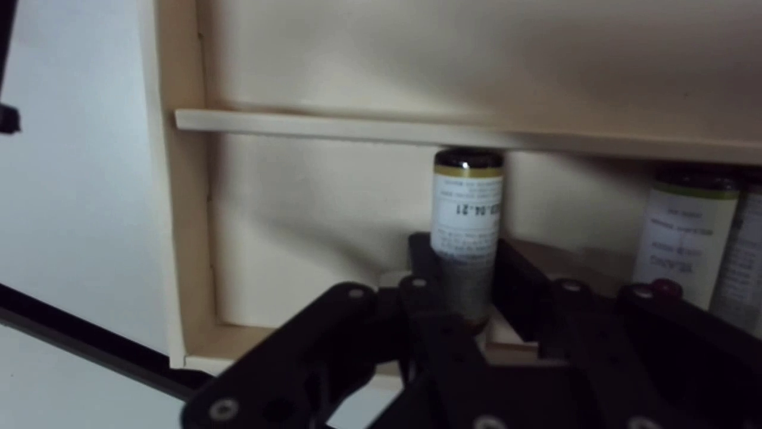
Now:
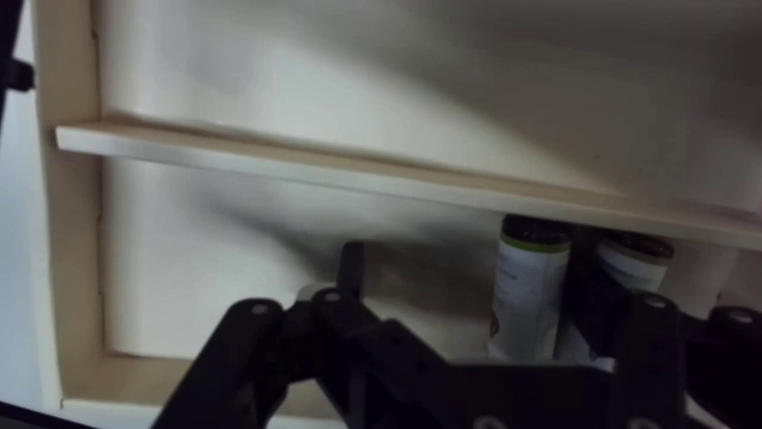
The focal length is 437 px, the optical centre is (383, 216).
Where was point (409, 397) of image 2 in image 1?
on the gripper
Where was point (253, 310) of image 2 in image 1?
on the gripper
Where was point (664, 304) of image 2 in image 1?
on the gripper
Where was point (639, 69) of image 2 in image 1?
out of view
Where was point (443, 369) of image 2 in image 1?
on the gripper
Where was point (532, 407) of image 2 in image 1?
on the gripper
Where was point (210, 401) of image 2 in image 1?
on the gripper
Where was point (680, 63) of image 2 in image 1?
out of view
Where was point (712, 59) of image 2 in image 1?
out of view
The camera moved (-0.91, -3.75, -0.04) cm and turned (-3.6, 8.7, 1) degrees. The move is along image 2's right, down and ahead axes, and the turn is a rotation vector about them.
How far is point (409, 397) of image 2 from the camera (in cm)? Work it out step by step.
In image 1: it moves with the camera, so can't triangulate
Estimated depth ≈ 7.9 cm
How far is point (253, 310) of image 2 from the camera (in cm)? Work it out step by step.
In image 1: it moves with the camera, so can't triangulate
Estimated depth ≈ 11.0 cm
